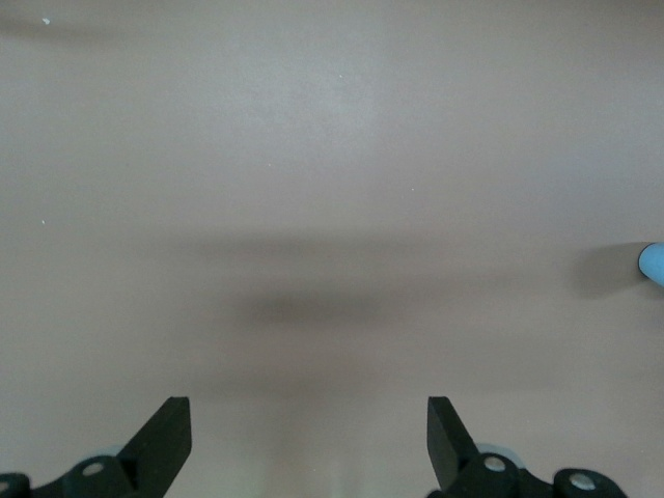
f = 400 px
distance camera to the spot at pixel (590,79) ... 52.5 cm
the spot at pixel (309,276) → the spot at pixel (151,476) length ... 44.9 cm
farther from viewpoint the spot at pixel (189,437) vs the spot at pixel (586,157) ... The spot at pixel (586,157)
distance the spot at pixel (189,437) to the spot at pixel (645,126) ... 66.5 cm
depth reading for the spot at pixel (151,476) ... 12.4 cm
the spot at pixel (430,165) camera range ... 54.1 cm
